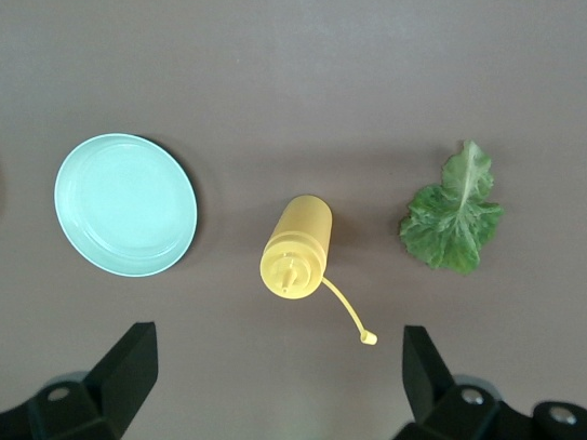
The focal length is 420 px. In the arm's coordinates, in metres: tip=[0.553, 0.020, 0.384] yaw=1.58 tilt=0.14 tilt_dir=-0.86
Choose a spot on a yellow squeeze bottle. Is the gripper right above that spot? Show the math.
Yellow squeeze bottle: at (295, 253)
Going straight down, the gripper lands at: (331, 167)
Offset right in the picture ~ -0.026 m
Offset up in the picture ~ -0.054 m
Picture right, in the arm's axes = (cos(yaw), sin(yaw)) = (cos(1.58), sin(1.58)) = (-0.009, 1.000)
Picture up, in the arm's axes = (-sin(yaw), cos(yaw)) = (-1.000, -0.009)
Move = offset right * picture right + offset up * picture up = -0.026 * (-0.009, 1.000) + (-0.054) * (-1.000, -0.009) = (0.054, -0.026) m
Target = tip + move = (0.553, 0.020) + (0.054, -0.026) = (0.607, -0.006) m
Length of the move = sqrt(0.054**2 + (-0.026)**2) = 0.060 m
Lined up (within 0.02 m)? 0.060 >= 0.02, so no
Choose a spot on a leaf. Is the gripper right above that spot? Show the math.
Leaf: at (450, 224)
Going straight down, the gripper lands at: (331, 167)
Offset right in the picture ~ 0.150 m
Offset up in the picture ~ -0.069 m
Picture right, in the arm's axes = (cos(yaw), sin(yaw)) = (cos(1.58), sin(1.58)) = (-0.009, 1.000)
Picture up, in the arm's axes = (-sin(yaw), cos(yaw)) = (-1.000, -0.009)
Move = offset right * picture right + offset up * picture up = 0.150 * (-0.009, 1.000) + (-0.069) * (-1.000, -0.009) = (0.068, 0.151) m
Target = tip + move = (0.553, 0.020) + (0.068, 0.151) = (0.621, 0.171) m
Length of the move = sqrt(0.068**2 + 0.151**2) = 0.166 m
Lined up (within 0.02 m)? 0.166 >= 0.02, so no
